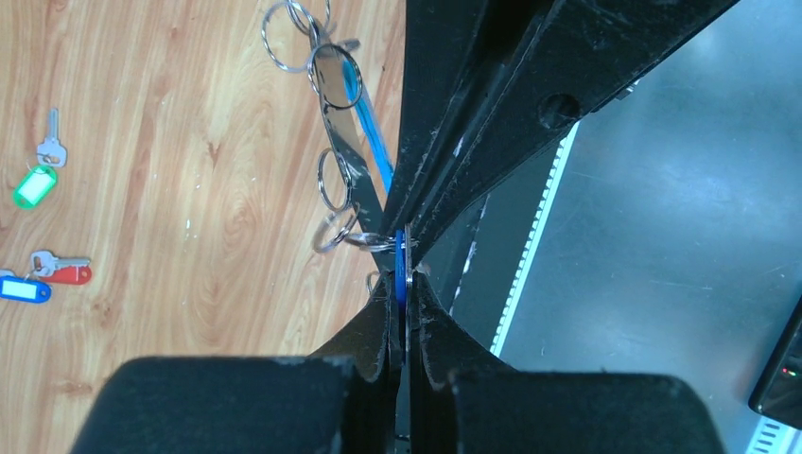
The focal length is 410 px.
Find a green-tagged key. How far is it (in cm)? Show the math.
Position in the image: (40, 180)
Edges: (18, 206), (51, 167)
Apparent size = sqrt((51 - 18)^2 + (206 - 167)^2) = 51 px
True size ≈ 4.8 cm
Distance = focal length * true size / apparent size = 410 * 4.8 / 51 = 38.6 cm
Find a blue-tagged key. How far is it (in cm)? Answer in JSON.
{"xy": [24, 290], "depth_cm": 38.9}
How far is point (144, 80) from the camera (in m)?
0.373
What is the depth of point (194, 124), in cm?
38.3
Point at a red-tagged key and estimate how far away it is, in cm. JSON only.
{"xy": [74, 274], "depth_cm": 39.2}
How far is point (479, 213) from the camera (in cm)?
41.6
